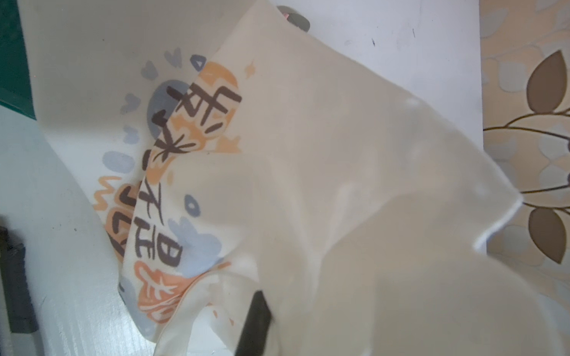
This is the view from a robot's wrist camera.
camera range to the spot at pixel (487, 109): 59.9 cm
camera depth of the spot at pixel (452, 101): 47.2 cm
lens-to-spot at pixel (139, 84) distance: 17.0 cm
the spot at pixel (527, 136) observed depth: 55.7 cm
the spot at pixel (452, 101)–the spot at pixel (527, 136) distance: 22.9 cm
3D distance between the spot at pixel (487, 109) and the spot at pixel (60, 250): 78.3 cm
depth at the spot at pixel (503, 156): 59.7 cm
